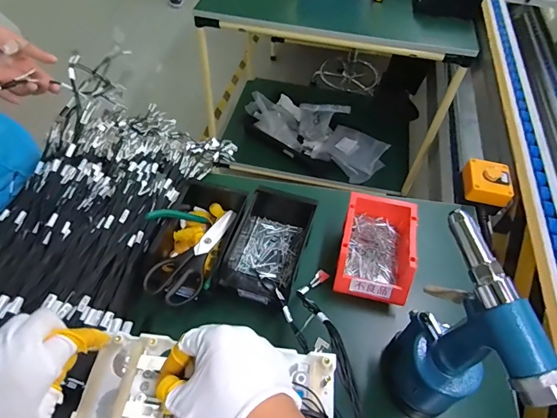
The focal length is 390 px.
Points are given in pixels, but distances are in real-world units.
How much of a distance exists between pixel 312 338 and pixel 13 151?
1.992 ft

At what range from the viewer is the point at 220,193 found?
0.67m

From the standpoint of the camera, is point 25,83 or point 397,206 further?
point 397,206

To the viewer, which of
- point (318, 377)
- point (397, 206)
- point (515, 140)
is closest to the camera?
point (318, 377)

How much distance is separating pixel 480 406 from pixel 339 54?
7.432ft

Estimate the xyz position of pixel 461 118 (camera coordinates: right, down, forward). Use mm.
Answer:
(693, -343, 1472)

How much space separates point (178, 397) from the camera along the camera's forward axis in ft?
1.05

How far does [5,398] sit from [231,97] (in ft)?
7.17

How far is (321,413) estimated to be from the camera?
35.4cm

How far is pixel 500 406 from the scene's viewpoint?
56.8 centimetres

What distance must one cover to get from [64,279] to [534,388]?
0.57m

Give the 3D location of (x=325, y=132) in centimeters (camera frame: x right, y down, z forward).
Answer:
(20.7, -34.2, 173.6)

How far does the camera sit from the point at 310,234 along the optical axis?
66.8 cm

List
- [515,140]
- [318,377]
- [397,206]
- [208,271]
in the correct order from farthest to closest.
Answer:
[515,140] > [397,206] > [208,271] > [318,377]

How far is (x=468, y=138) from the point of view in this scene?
1427 mm

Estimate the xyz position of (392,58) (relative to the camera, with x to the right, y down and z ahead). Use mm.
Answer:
(582, -772, 1989)

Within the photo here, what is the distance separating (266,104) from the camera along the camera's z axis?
5.556 feet

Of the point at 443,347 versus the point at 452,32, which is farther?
the point at 452,32

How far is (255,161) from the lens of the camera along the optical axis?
1787 mm

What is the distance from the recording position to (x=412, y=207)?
2.058ft

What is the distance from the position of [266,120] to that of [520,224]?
3.847ft

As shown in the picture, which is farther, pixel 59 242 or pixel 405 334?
pixel 59 242

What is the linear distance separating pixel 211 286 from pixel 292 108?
4.768 feet
